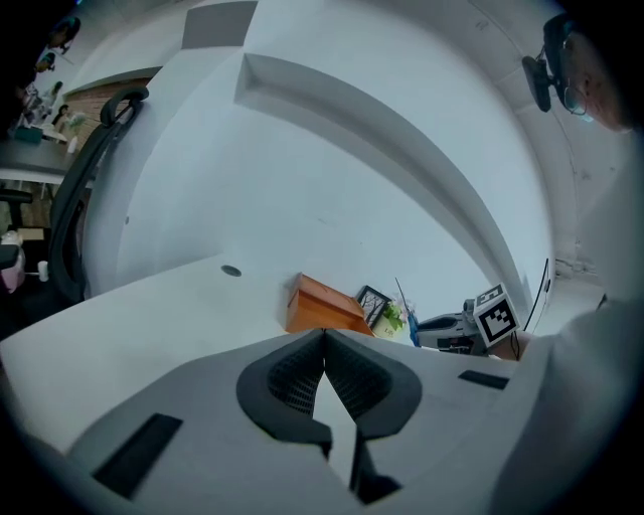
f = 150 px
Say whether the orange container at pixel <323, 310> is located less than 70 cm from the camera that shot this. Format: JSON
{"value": true}

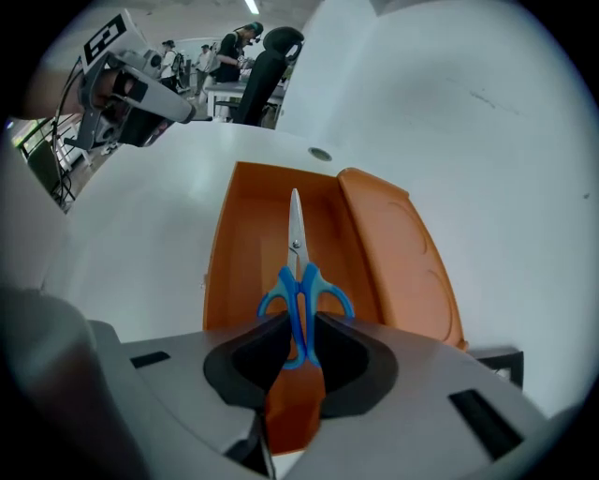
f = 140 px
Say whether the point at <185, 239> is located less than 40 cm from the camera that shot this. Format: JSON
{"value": true}

